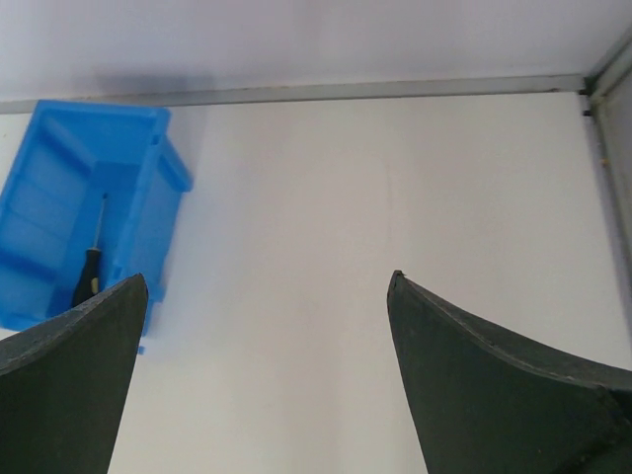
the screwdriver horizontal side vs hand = left
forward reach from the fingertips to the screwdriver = 19.0 cm
